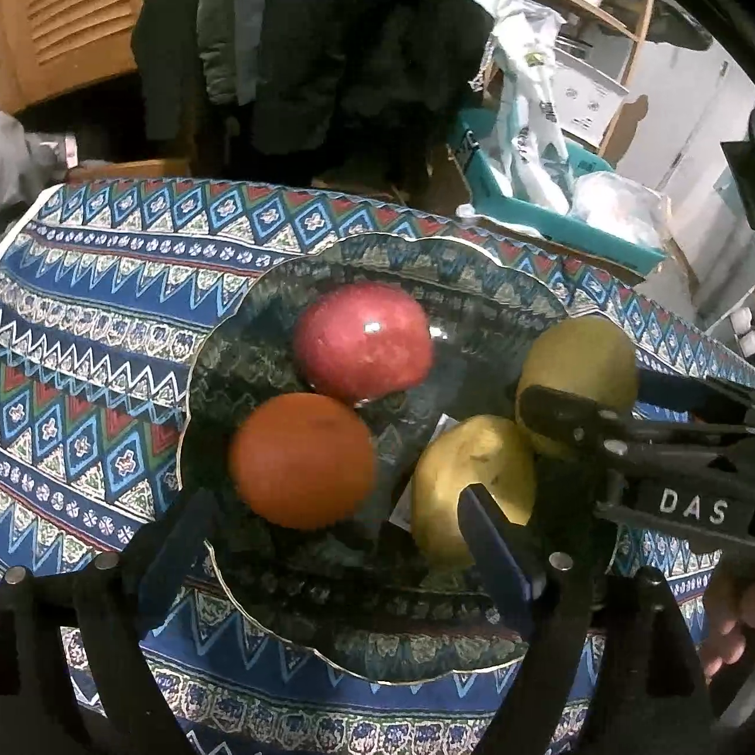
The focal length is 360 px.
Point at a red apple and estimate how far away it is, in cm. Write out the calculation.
Pixel: (362, 341)
Edge pixels: (296, 358), (429, 324)
Size in pixels = sqrt((429 - 296)^2 + (358 - 324)^2) = 137 px
Physical size: about 6.8 cm
Depth = focal length * physical size / size in pixels = 360 * 6.8 / 137 = 17.9 cm
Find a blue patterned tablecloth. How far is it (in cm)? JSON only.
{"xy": [60, 357], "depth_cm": 20.9}
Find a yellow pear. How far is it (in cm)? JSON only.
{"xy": [448, 489], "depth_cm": 14.1}
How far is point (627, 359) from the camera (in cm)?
11.7
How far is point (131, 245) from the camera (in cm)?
24.8
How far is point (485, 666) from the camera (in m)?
0.108
